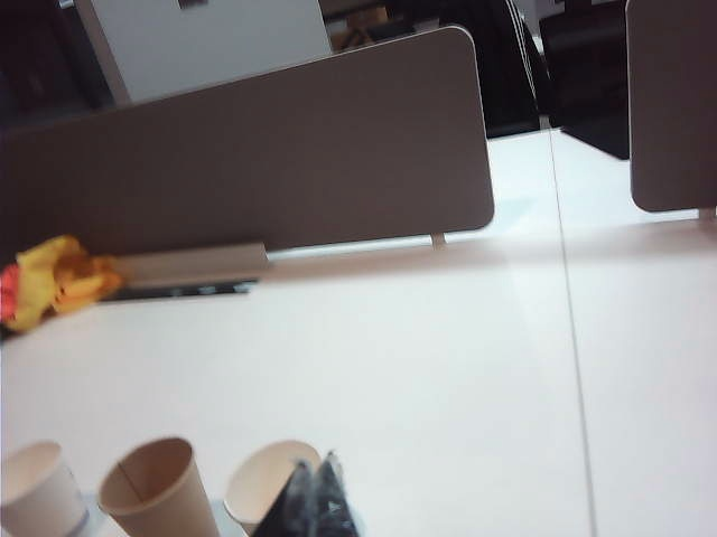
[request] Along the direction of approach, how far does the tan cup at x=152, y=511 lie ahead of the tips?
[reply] Approx. 15.9 cm.
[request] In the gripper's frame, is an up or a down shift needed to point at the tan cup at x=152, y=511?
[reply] Down.
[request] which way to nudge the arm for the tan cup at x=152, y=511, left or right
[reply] Left.
